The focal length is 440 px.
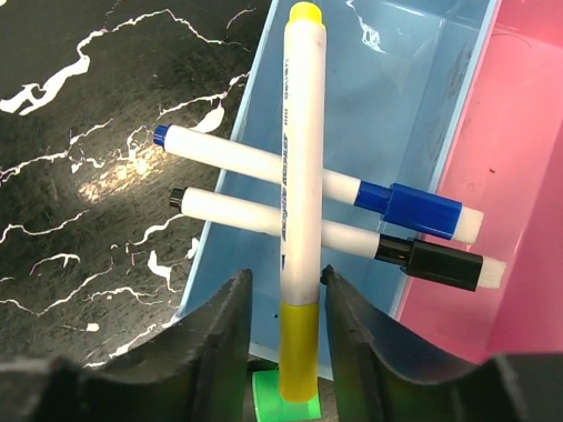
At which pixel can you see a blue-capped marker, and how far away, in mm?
(231,157), 144 mm

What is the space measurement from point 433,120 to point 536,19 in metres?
0.08

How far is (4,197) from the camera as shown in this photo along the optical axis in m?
0.23

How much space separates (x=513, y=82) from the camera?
0.713ft

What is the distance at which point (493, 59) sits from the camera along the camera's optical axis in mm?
217

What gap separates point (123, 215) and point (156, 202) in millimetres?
18

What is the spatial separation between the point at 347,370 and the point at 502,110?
18.6 centimetres

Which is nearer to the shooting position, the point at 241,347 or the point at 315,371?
the point at 241,347

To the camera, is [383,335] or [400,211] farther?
[400,211]

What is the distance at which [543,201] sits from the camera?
0.693 feet

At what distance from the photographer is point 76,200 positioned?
227mm

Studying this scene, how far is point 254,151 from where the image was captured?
14.6cm

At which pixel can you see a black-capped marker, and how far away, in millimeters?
(237, 211), 144 millimeters

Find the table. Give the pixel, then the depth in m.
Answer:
[41, 120], 0.226 m

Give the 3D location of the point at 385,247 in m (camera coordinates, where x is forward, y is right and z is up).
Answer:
(0.142, 0.034, -0.012)

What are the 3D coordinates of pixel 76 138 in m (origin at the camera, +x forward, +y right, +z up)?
(0.226, -0.106, 0.037)

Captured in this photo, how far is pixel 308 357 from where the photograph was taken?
136 millimetres

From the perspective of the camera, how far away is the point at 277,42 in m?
0.16

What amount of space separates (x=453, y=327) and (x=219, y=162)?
155 millimetres

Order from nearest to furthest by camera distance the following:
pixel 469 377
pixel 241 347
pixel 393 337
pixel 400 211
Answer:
pixel 469 377, pixel 393 337, pixel 241 347, pixel 400 211

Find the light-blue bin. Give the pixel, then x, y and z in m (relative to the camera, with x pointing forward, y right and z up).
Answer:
[396, 63], at (0.220, 0.058, 0.074)
